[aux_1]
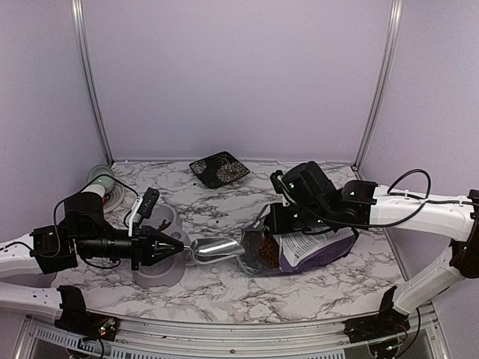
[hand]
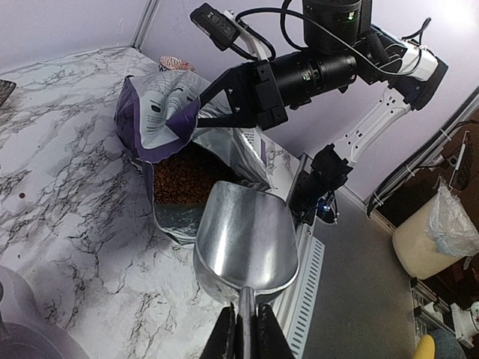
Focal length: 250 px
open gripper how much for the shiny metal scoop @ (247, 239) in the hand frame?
The shiny metal scoop @ (247, 239) in the hand frame measures 0.060 m across.
